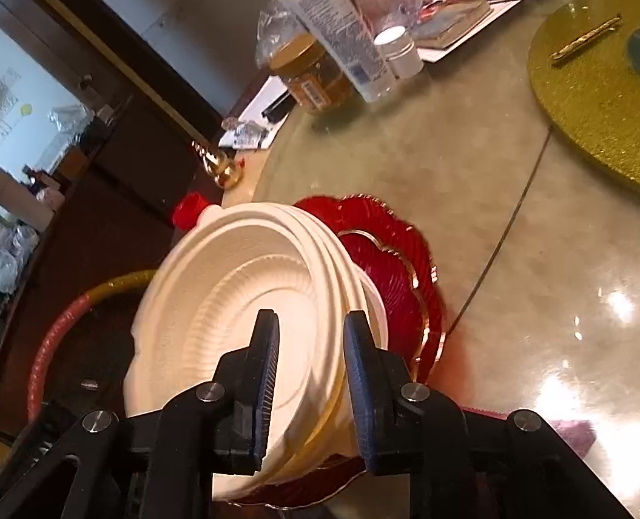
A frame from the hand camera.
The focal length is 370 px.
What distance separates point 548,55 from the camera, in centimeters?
26.2 cm.
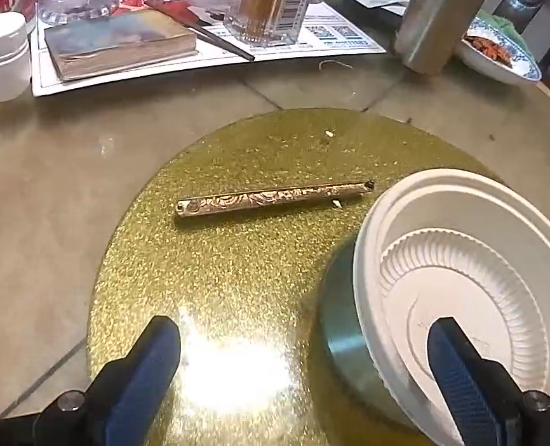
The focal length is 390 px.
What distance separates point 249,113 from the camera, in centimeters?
27.4 cm.
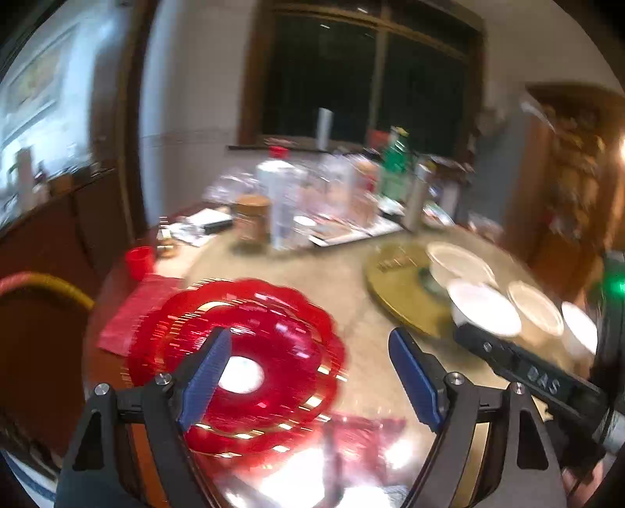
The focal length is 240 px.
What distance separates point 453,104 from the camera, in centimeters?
141.4 cm.
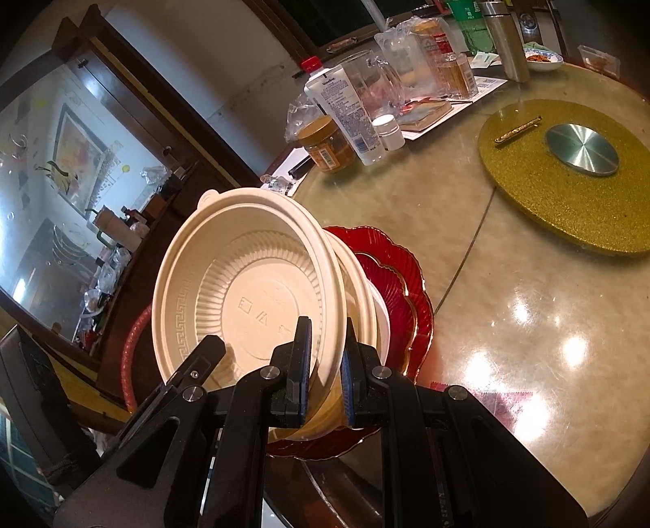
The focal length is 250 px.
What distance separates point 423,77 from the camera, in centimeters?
34.0 cm.
